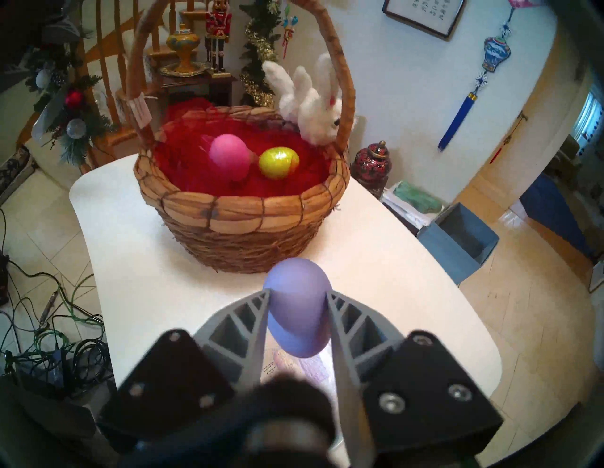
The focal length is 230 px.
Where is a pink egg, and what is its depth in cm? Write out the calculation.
Position in the image: (229, 153)
Edges: (216, 137), (246, 176)
Size in pixels = sqrt((246 - 216)^2 + (176 - 137)^2) = 49 px
Physical size ≈ 4.6 cm
Distance from the camera = focal length * physical size / size in pixels = 230 * 4.6 / 49 = 21.6 cm
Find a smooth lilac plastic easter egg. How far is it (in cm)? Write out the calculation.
Position in the image: (298, 285)
Edges: (294, 257), (304, 357)
Size in pixels = sqrt((304 - 294)^2 + (357 - 257)^2) = 100 px
Physical size ≈ 5.4 cm
Distance from the camera = focal length * physical size / size in pixels = 230 * 5.4 / 100 = 12.4 cm
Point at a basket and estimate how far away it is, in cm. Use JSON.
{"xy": [240, 234], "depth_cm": 20.1}
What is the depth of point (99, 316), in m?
0.84
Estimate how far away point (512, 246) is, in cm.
173.4
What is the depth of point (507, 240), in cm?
177.0
